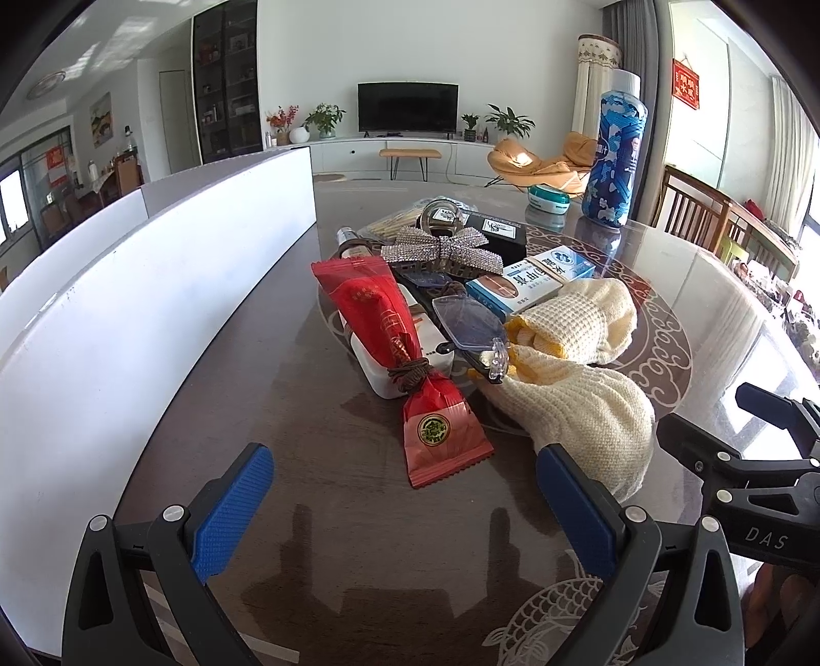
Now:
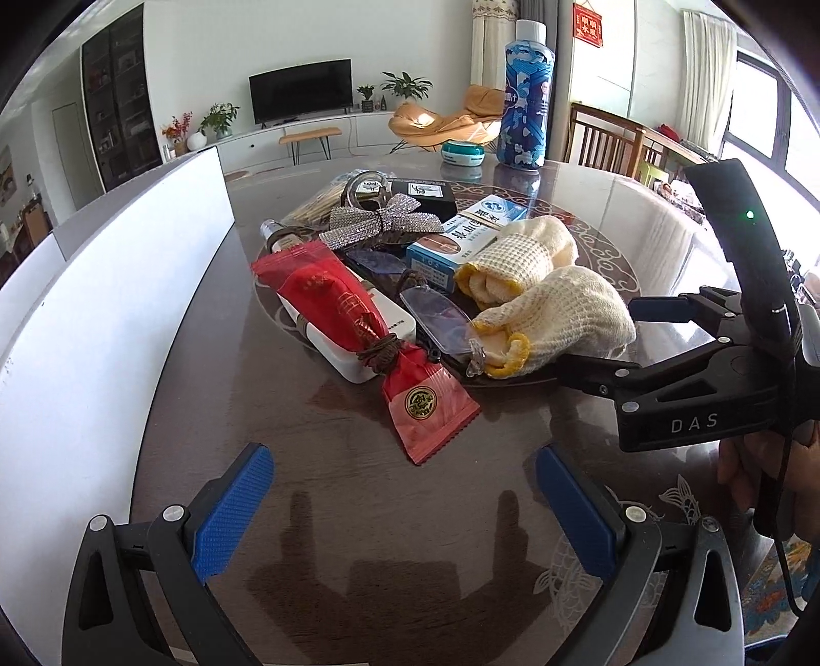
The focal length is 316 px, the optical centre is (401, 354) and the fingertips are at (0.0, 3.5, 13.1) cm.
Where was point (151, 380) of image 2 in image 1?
[198, 345]
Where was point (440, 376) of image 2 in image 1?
[459, 409]
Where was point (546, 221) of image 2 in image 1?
[610, 284]
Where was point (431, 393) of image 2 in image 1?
[446, 423]
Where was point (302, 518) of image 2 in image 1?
[303, 526]
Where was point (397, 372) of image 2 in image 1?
[419, 396]
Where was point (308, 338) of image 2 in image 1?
[351, 346]
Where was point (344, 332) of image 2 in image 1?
[381, 347]
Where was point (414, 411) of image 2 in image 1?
[425, 435]
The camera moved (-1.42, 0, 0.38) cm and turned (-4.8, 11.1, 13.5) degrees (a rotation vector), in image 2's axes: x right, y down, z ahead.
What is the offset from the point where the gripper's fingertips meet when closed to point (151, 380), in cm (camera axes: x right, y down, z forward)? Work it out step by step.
In image 1: (198, 345)
Lens distortion: too large to triangulate
Depth by eye ≈ 15.3 cm
Right of the camera ≈ -15.9 cm
Down from the camera ≈ 1.6 cm
From the fingertips = (right, down, depth) - fingertips = (-15.9, 1.6, 15.3) - (0.0, 3.5, 13.1) = (-15.9, -1.9, 2.2) cm
Between the fingers? no
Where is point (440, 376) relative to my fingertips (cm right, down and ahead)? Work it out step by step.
In image 1: (459, 409)
Lens distortion: small
Without the rotation = (459, 409) rotated by (4.8, -11.1, -13.5) degrees = (405, 374)
Disparity in x = 405 - 440 = -35 px
Pixels from centre = 405 - 401 = 4 px
Depth = (focal length · move right - pixels from centre · move ahead) / disparity = (316 · (-1.42) - 4 · 0.38) / (-35) = (-448.72 - 1.52) / (-35) = -450.24 / (-35) = 12.9 cm
Right of the camera = (x - centre x) · depth / focal length = (440 - 401) · 12.9 / 316 = 1.6 cm
Down from the camera = (y - centre y) · depth / focal length = (376 - 354) · 12.9 / 316 = 0.9 cm
From the fingertips = (right, down, depth) - fingertips = (1.6, 0.9, 12.9) - (0.0, 3.5, 13.1) = (1.6, -2.6, -0.2) cm
Between the fingers? no
